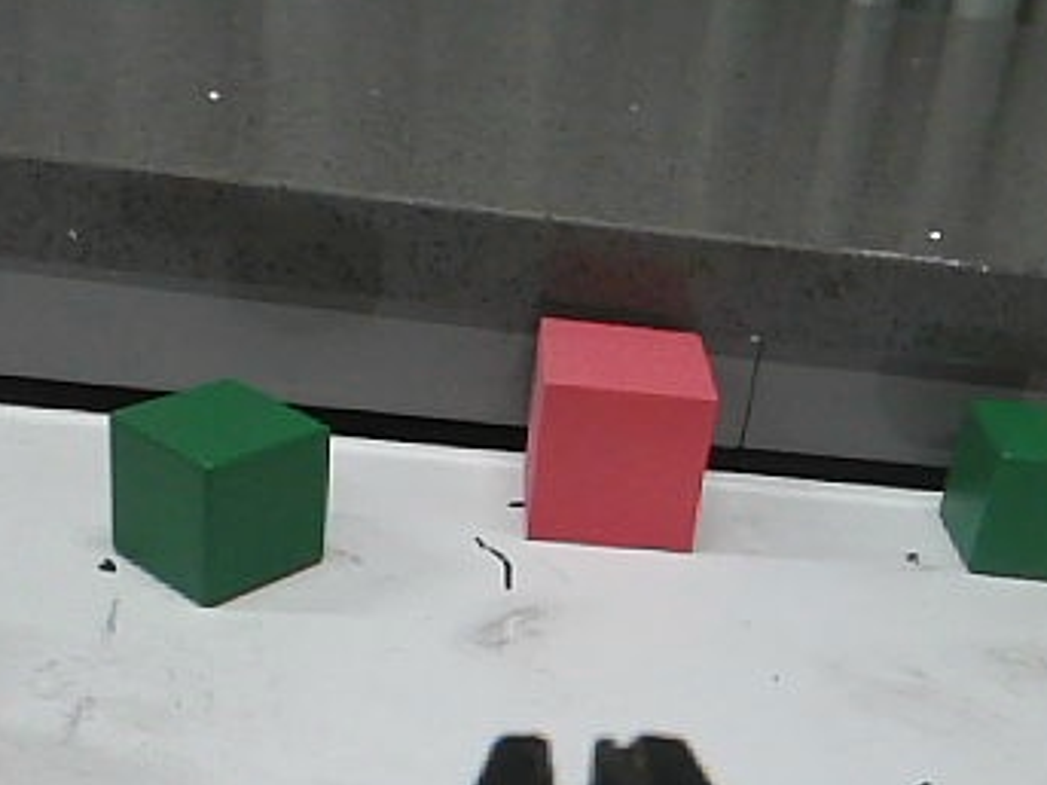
The green cube at 215,465 — how wide is it in reality?
Approx. 6.4 centimetres
